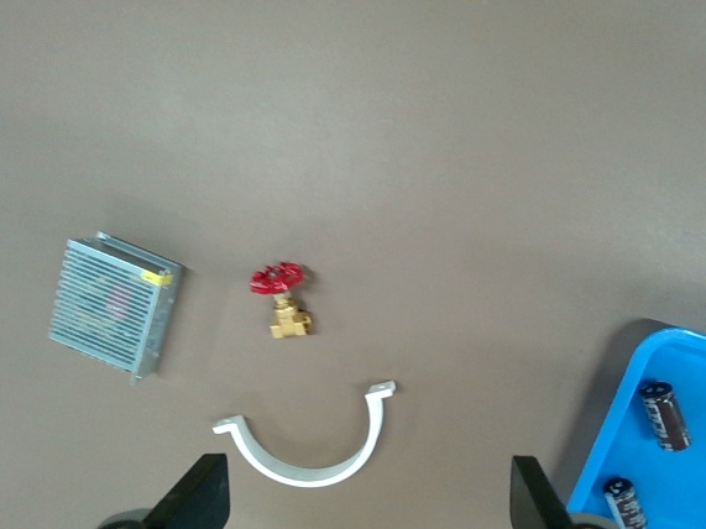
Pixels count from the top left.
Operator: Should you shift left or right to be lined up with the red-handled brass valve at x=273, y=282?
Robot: Looks like left.
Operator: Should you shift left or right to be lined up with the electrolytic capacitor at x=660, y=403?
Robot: Looks like right.
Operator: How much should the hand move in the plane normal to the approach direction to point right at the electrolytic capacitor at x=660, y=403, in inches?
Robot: The gripper should go 10.0 inches to the right and 2.3 inches down.
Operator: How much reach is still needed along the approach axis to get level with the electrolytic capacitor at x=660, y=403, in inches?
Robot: Still 10.9 inches.
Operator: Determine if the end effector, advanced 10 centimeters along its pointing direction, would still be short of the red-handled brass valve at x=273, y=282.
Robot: Yes
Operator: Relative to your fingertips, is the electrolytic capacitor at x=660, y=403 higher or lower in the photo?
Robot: The electrolytic capacitor at x=660, y=403 is higher in the photo.
